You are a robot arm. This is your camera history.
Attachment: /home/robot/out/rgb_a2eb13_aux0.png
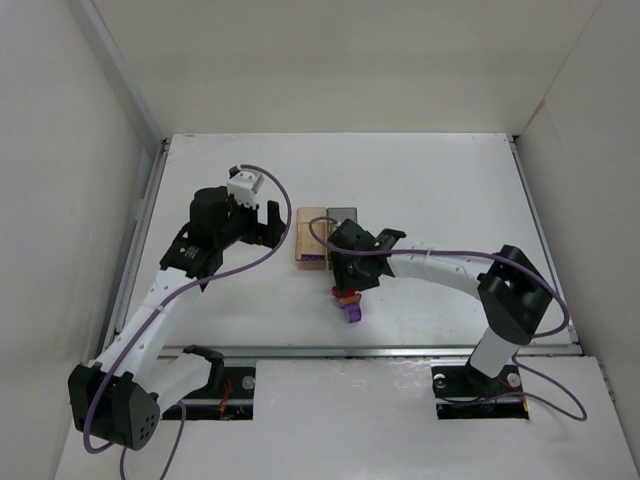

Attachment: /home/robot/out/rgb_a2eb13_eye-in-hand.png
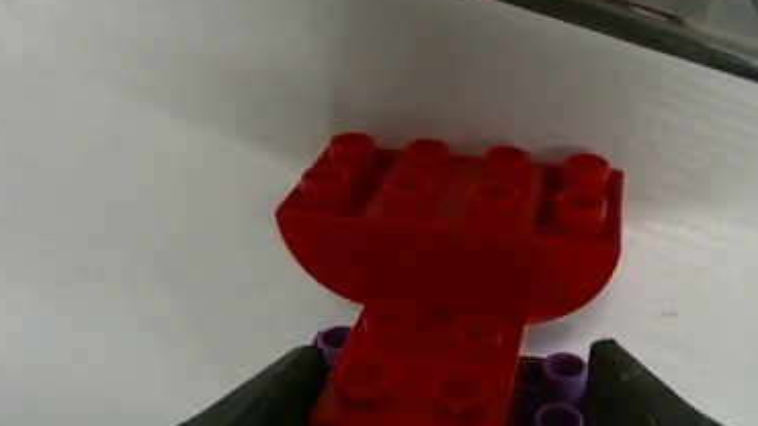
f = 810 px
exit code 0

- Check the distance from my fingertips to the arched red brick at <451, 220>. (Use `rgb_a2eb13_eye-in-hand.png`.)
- Approx. 2.6 centimetres.
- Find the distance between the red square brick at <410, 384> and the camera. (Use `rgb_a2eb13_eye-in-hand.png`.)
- Approx. 13.2 centimetres.
